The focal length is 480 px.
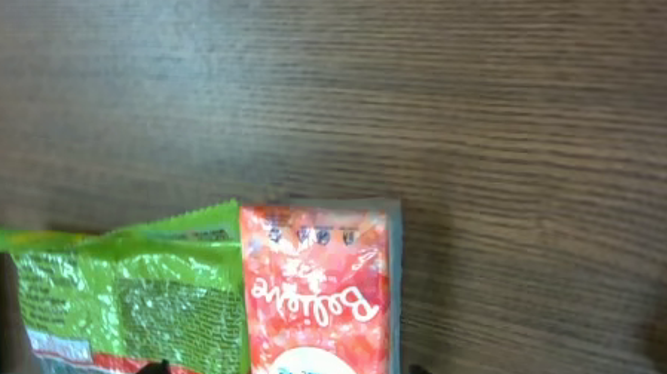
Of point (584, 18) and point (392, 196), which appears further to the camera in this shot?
point (392, 196)

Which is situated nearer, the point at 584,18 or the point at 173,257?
the point at 584,18

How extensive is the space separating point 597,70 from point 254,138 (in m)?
0.12

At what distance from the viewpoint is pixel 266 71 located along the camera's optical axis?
183 mm

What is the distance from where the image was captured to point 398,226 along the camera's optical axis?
0.528 ft

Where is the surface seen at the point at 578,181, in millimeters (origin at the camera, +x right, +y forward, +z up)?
(74, 155, 1)

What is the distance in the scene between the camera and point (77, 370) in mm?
216

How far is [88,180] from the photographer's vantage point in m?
0.22

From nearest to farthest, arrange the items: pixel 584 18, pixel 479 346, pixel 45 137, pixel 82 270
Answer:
pixel 584 18, pixel 479 346, pixel 82 270, pixel 45 137

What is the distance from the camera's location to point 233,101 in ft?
0.62

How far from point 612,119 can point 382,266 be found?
8.0cm

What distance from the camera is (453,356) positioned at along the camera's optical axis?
0.579 feet

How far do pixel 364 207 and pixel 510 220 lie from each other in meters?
0.05

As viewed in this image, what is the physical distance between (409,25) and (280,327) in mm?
110

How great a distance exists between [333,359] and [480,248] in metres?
0.06

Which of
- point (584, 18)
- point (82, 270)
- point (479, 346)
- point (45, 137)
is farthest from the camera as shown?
point (45, 137)

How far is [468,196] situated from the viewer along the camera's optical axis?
0.545 ft

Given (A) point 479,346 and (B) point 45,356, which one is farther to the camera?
(B) point 45,356

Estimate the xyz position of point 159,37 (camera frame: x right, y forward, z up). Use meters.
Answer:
(-0.072, 0.196, 0.062)

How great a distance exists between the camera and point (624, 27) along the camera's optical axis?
0.477ft

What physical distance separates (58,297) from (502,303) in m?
0.19

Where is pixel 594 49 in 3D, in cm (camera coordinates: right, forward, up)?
(7.5, 14.9, 3.9)

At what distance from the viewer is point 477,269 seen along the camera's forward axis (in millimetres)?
169
